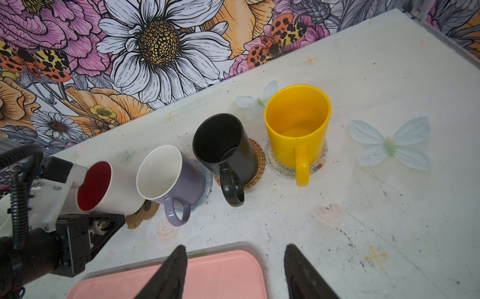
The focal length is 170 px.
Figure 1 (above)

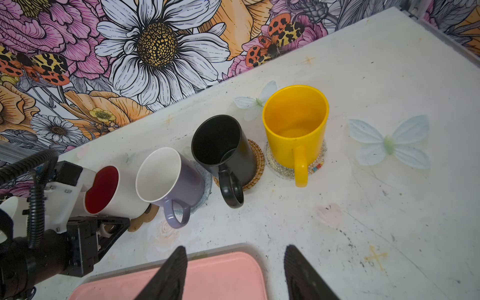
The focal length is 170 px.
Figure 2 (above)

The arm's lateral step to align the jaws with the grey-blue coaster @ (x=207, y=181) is 52 mm left.
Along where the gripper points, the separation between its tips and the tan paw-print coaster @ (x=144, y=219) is 199 mm.
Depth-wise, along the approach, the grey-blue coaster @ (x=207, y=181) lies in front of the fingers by 219 mm.
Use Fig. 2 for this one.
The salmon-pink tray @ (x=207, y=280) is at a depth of 261 mm.
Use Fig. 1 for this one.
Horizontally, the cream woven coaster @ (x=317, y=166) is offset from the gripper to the right.
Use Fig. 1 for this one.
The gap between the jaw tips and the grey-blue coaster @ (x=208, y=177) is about 248 mm.
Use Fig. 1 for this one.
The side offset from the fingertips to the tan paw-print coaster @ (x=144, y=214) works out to 186 mm left.
